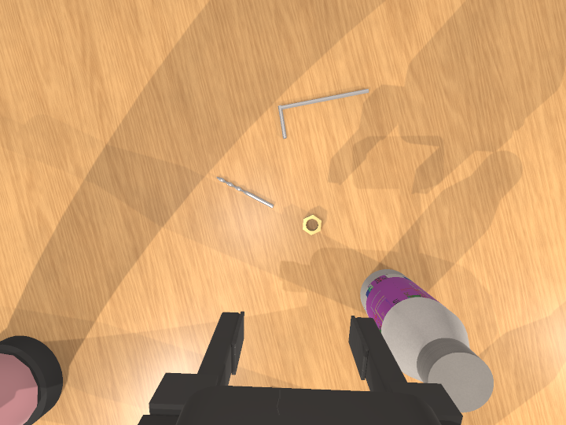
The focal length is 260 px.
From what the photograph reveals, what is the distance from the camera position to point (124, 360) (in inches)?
10.43

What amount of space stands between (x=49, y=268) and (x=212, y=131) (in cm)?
22.1

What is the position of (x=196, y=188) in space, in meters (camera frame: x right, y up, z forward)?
(-0.083, 0.023, 0.248)

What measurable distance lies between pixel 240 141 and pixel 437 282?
221 mm

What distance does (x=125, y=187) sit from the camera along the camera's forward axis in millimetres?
255

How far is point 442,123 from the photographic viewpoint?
0.226 meters

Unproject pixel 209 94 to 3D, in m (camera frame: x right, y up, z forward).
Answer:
(-0.069, 0.110, 0.243)

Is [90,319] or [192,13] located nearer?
[192,13]

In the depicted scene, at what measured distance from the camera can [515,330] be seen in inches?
9.03

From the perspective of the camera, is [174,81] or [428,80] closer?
[428,80]

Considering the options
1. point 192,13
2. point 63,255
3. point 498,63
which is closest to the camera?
point 498,63

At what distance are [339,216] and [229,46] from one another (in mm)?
187

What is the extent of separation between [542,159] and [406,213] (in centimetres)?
12.0

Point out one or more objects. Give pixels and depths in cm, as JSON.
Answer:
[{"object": "nut", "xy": [315, 230], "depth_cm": 23.2}, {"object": "bottle", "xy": [426, 338], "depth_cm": 14.1}, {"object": "hex key", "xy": [314, 101], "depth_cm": 23.2}]

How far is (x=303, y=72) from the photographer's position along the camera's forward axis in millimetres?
234

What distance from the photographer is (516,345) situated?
0.230m

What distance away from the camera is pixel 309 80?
0.767 feet

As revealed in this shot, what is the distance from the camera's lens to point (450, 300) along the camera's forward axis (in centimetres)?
23.3
